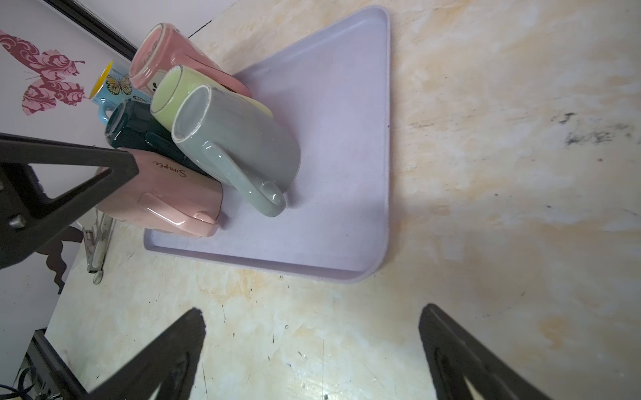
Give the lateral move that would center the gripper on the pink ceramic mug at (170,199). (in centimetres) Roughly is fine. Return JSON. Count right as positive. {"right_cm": -15}
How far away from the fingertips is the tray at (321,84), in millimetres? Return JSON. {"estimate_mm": 244}
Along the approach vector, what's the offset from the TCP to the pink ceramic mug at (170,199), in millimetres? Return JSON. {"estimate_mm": 149}
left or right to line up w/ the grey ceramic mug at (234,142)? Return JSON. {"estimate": "left"}
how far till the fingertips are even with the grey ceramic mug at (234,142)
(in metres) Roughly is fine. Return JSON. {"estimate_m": 0.12}
